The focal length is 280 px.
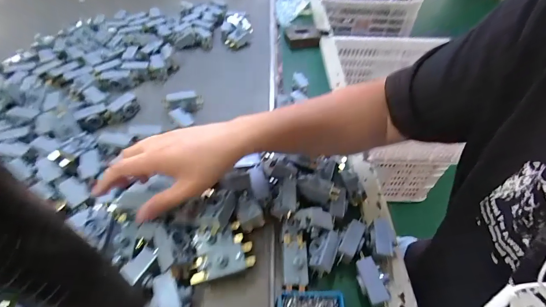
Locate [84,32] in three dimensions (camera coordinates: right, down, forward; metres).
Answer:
(-0.390, -0.251, 0.590)

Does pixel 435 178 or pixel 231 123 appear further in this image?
pixel 435 178

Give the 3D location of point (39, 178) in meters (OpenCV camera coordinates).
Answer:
(-0.298, 0.031, 0.363)

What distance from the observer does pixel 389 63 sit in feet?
3.61

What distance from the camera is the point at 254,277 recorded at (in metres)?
0.31

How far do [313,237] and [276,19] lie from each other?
2.135ft

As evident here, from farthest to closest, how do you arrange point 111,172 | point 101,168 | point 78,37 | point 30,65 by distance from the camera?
1. point 78,37
2. point 30,65
3. point 101,168
4. point 111,172

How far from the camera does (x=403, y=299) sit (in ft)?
1.06

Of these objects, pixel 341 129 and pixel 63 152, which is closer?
pixel 341 129

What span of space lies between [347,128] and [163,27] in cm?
49.1

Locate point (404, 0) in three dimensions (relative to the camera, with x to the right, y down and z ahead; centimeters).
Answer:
(60.4, -70.1, 130.3)

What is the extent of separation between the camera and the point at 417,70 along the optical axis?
0.32 metres

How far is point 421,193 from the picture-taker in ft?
3.84

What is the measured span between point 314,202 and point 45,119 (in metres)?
0.41

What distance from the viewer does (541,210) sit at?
211 mm

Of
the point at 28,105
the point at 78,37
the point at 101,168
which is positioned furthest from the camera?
the point at 78,37

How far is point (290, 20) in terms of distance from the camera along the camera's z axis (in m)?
0.80

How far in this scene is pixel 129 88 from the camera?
505mm

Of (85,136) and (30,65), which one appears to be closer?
(85,136)

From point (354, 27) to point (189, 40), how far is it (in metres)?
1.03

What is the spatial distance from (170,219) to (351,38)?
93.9cm

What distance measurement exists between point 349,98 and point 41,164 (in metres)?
0.41

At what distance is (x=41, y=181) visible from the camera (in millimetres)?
360
